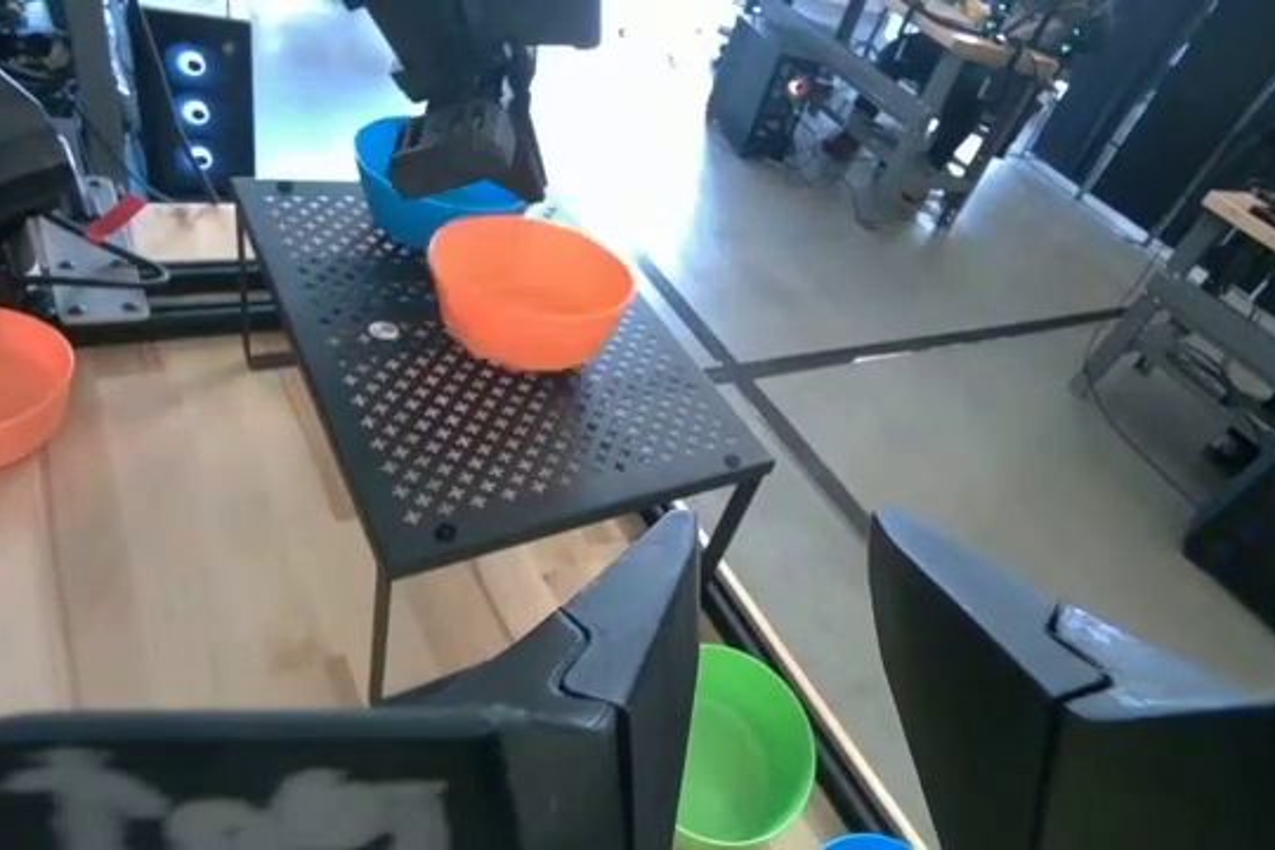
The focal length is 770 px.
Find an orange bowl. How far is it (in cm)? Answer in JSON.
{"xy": [534, 284], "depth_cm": 49.4}
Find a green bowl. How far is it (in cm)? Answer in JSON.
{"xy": [749, 763], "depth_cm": 47.9}
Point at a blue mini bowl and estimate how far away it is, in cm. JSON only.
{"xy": [409, 220], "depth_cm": 47.9}
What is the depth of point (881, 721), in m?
1.55
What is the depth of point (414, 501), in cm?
36.0
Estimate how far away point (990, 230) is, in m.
4.06
